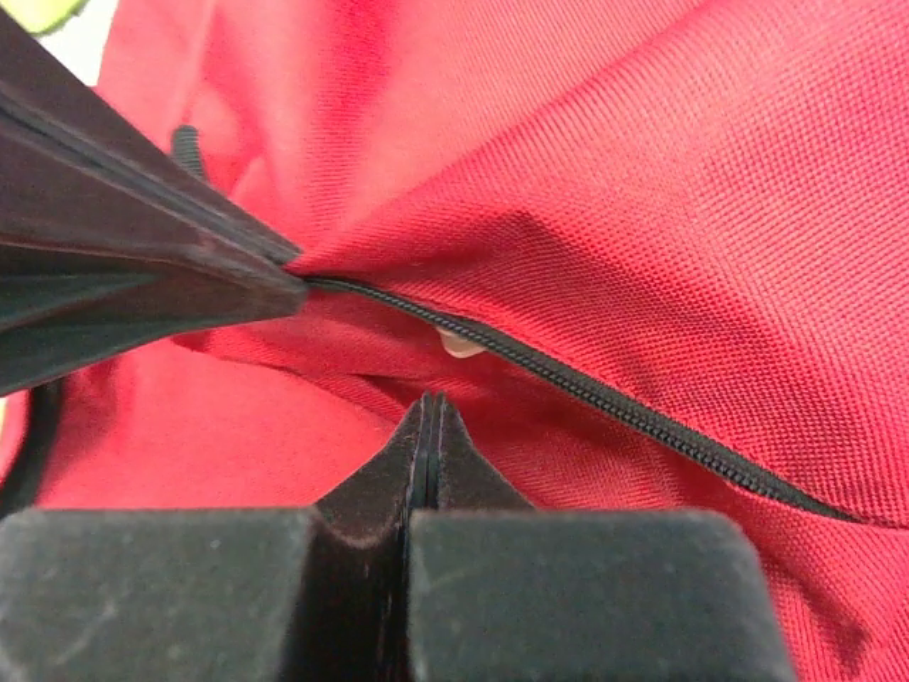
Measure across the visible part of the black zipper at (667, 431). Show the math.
Actual span ≈ 12.1 cm
Edge pixels: (341, 278), (857, 521)
Apparent span = √((857 − 341)² + (521 − 278)²) = 570 px
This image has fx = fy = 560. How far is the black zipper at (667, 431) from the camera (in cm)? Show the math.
Distance = focal length × actual span ÷ apparent span = 560 × 12.1 ÷ 570 = 11.9 cm
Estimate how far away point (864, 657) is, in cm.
11.6
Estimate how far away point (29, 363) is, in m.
0.098
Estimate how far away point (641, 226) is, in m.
0.104
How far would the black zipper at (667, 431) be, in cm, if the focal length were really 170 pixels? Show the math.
Distance = focal length × actual span ÷ apparent span = 170 × 12.1 ÷ 570 = 3.6 cm
